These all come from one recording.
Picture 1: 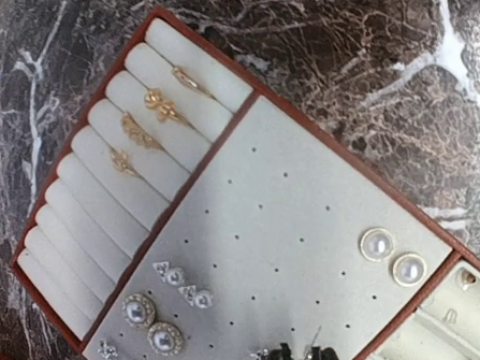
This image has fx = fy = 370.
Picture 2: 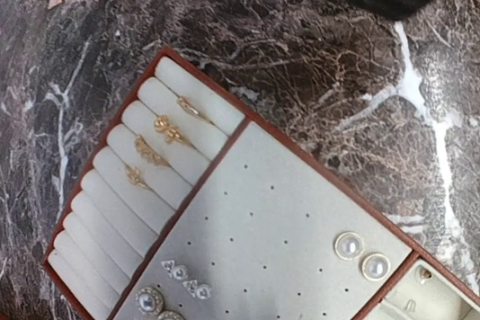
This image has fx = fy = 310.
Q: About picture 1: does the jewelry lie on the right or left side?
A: left
